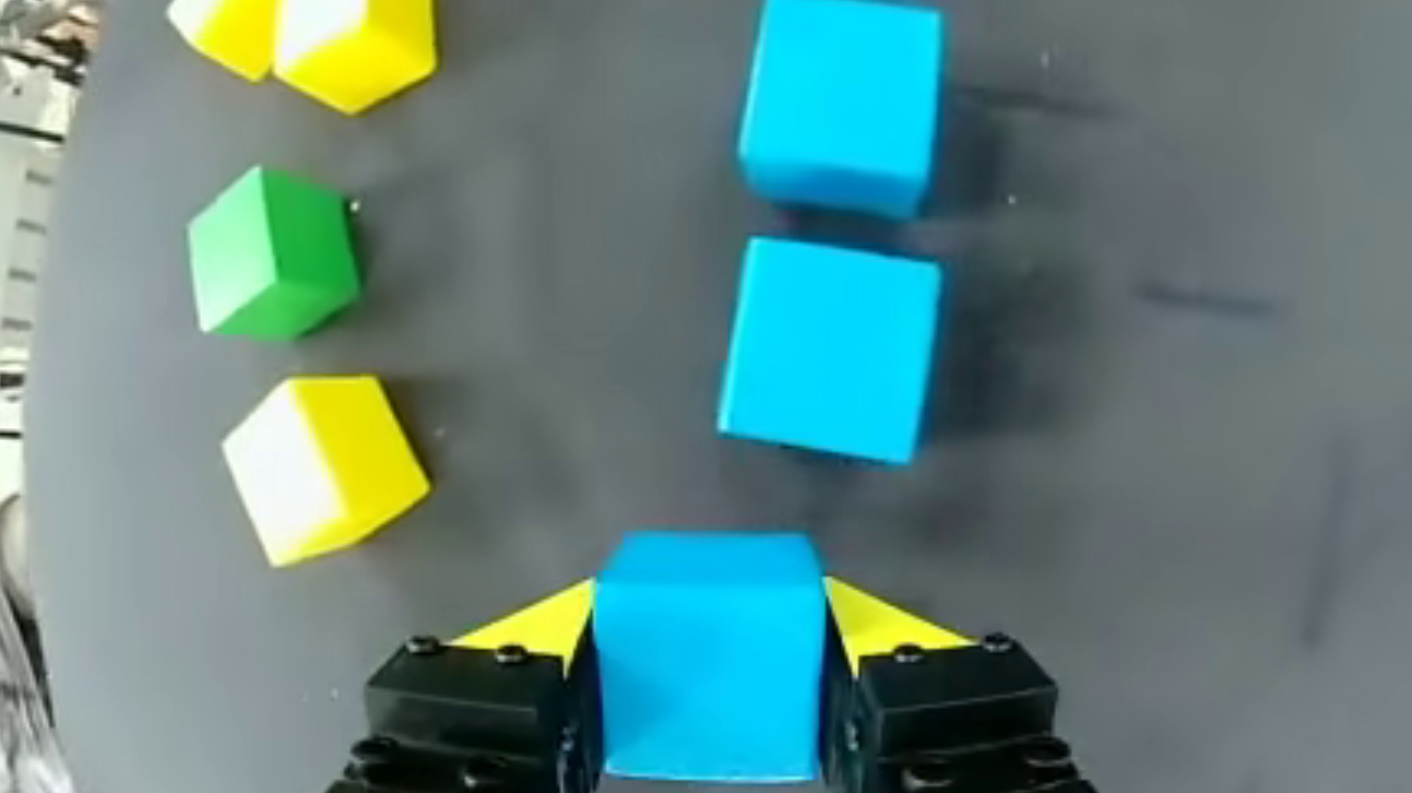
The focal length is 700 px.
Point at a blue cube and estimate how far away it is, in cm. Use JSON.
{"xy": [840, 113], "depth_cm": 10.2}
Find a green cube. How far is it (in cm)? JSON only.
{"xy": [273, 263], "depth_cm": 12.1}
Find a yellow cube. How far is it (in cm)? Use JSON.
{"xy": [325, 466], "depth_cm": 11.4}
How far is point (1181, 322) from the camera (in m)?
0.115
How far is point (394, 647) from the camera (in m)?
0.142
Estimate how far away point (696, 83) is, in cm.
13.8
